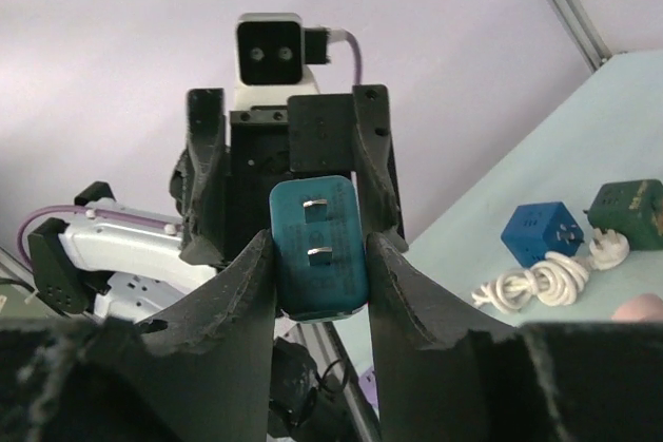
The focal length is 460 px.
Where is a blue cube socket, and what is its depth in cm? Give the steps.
Pixel: (541, 233)
Opposite edges: (502, 242), (576, 222)
Apparent span = sqrt((576 - 502)^2 + (242 - 222)^2) = 77 px
Real span ≈ 8.5 cm
Depth = focal length * real span / apparent span = 460 * 8.5 / 77 = 50.8 cm
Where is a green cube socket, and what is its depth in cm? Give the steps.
Pixel: (635, 214)
Opposite edges: (623, 234), (656, 180)
Apparent span = sqrt((656 - 623)^2 + (234 - 180)^2) = 63 px
Real span ≈ 6.3 cm
Depth = focal length * real span / apparent span = 460 * 6.3 / 63 = 46.0 cm
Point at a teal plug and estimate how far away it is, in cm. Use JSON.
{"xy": [317, 245], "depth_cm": 13.1}
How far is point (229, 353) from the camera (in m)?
0.080
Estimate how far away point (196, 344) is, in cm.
6.6
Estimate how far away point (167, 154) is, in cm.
75.9
